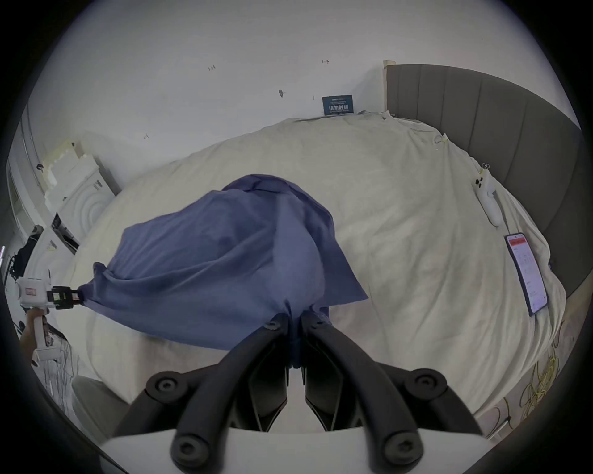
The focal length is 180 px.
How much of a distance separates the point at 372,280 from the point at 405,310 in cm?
5.8

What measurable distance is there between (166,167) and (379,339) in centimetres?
126.7

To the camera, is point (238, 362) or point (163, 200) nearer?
point (238, 362)

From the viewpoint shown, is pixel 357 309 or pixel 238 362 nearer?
pixel 238 362

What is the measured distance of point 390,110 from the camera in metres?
0.672

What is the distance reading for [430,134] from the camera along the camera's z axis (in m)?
0.408

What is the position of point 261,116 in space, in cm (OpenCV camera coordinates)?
(-20.5, -69.8, 84.9)

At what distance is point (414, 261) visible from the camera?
0.207 meters

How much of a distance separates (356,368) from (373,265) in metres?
0.189

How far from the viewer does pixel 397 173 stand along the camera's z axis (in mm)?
323

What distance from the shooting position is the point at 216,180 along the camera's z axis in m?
0.462

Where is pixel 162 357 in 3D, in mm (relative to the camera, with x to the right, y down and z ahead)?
(-218, 195, 184)

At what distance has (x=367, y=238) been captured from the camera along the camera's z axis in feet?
0.815

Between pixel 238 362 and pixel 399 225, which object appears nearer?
pixel 238 362

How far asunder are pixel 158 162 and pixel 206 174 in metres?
0.912

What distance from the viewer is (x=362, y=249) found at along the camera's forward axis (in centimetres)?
24.0

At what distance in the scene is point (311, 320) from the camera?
0.293 feet

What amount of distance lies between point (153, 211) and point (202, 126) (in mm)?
726

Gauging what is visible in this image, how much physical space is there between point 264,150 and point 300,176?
250 millimetres

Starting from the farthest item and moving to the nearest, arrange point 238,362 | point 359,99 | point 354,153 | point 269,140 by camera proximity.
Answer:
point 359,99, point 269,140, point 354,153, point 238,362

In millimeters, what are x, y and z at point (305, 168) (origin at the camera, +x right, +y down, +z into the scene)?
(21, -165, 397)

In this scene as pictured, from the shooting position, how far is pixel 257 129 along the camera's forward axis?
2.963 feet

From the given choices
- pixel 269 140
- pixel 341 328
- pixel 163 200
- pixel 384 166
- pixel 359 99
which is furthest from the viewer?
pixel 359 99
